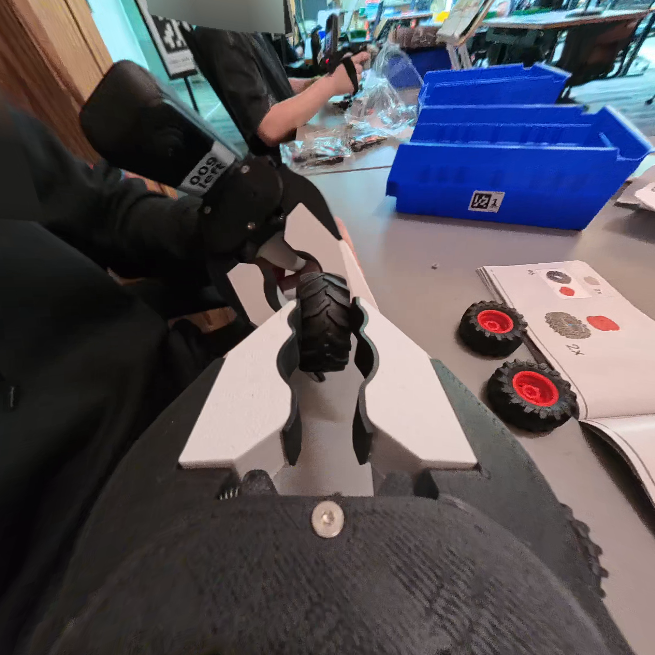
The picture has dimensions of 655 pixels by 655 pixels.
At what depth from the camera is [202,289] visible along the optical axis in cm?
38.1

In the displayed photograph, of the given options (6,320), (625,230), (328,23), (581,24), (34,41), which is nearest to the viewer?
(6,320)

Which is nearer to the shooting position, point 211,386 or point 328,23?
point 211,386

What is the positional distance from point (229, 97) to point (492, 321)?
3.105 ft

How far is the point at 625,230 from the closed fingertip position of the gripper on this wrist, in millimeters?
487

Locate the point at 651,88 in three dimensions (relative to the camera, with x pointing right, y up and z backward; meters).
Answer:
(3.999, 2.955, -3.393)

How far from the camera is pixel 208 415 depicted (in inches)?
2.87

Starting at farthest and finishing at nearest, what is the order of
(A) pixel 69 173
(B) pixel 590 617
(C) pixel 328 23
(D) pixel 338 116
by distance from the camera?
1. (C) pixel 328 23
2. (D) pixel 338 116
3. (A) pixel 69 173
4. (B) pixel 590 617

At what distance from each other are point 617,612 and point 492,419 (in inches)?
7.49

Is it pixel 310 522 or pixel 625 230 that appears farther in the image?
pixel 625 230

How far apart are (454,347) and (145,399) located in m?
0.299

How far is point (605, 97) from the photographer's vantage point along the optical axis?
3313 millimetres

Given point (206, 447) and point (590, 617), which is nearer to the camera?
point (590, 617)

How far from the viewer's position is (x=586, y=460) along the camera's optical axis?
0.656 feet

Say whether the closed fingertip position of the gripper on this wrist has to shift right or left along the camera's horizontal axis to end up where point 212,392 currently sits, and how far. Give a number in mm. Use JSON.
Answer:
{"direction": "left", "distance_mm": 34}

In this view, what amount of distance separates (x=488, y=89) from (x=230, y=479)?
0.896m

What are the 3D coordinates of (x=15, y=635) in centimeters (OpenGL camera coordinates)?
(-17.0, -16.8, -15.0)

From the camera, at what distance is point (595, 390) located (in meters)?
0.223

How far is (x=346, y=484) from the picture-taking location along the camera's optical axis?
20.1 cm

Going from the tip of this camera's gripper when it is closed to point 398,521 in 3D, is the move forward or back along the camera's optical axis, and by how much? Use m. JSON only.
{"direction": "back", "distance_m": 0.103}

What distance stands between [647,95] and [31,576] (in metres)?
5.735

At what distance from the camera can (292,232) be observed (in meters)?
0.183

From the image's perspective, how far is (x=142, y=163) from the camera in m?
0.142

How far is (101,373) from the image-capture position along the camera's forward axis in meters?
0.237

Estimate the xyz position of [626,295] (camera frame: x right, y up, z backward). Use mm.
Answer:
(329, 35, -302)

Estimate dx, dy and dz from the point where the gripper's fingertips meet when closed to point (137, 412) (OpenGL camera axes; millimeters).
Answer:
(-166, -89, -88)

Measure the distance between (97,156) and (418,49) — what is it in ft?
4.201
